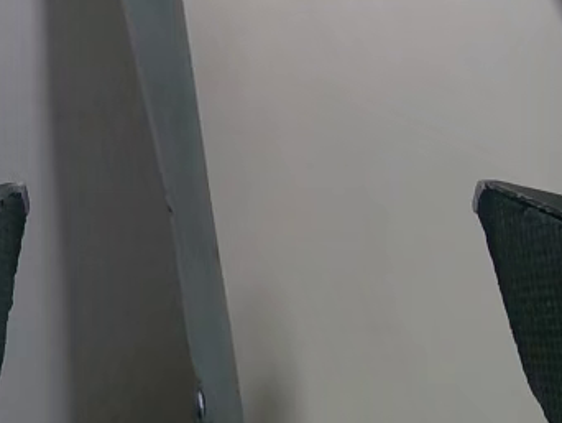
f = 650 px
As for the spot at pixel [516, 313] and the spot at pixel [393, 413], the farther away is the spot at pixel [393, 413].
The segment joining the spot at pixel [393, 413] and the spot at pixel [516, 313] has a length of 4.6 cm.
Out of the spot at pixel [253, 81] and the spot at pixel [291, 362], closest to the camera is the spot at pixel [291, 362].
From the lens, the spot at pixel [508, 15] is about 17.0 cm away.
The real-world distance between the spot at pixel [10, 152] and the spot at pixel [253, 81] is approximately 5.9 cm.
The distance between the lens and the spot at pixel [273, 104] is 15.4 cm.
From the lens, the spot at pixel [10, 152] is about 14.0 cm away.
